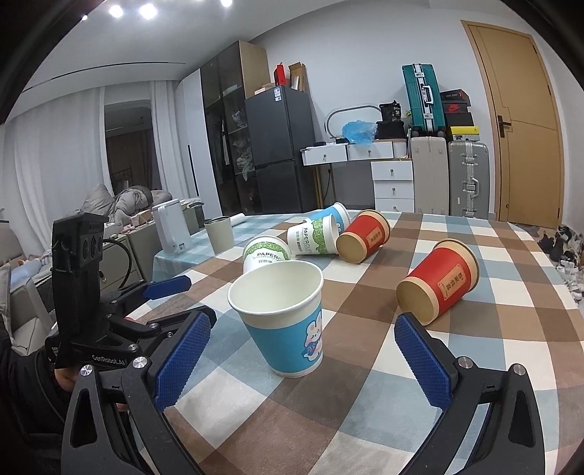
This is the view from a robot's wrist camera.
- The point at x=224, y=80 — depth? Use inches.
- Approx. 91.1 inches
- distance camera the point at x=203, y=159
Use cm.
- Approx. 300.6 centimetres
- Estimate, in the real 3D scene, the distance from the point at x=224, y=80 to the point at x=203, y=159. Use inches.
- Approx. 49.8 inches
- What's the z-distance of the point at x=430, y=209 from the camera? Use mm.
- Approx. 1677 millimetres
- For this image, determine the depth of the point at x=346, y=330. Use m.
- Approx. 0.234 metres
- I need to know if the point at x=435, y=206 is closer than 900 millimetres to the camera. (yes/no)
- No
